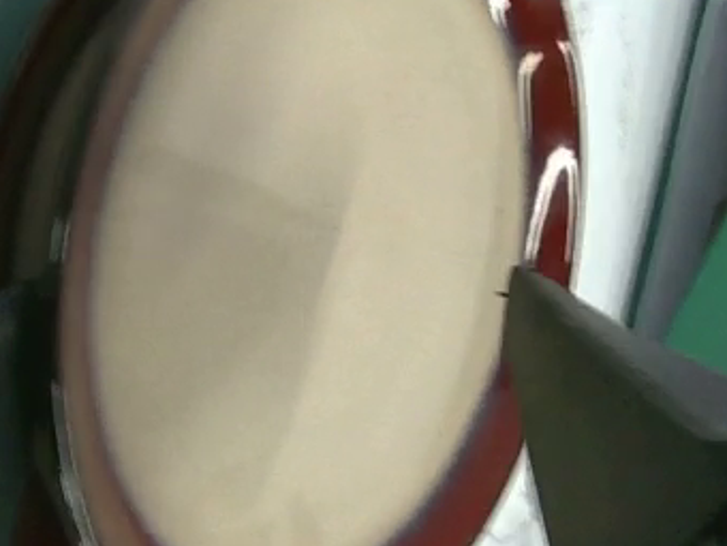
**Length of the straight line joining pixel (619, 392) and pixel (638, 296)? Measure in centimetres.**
37.2 cm or so.

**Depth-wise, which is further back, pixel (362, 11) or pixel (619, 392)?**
Looks like pixel (362, 11).

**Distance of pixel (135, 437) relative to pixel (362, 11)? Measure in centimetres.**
My estimate is 11.6 cm.

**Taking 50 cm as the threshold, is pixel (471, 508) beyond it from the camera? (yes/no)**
no

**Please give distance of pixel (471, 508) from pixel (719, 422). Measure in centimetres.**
Close to 18.6 cm.

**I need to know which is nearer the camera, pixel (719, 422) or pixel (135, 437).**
That's pixel (719, 422).

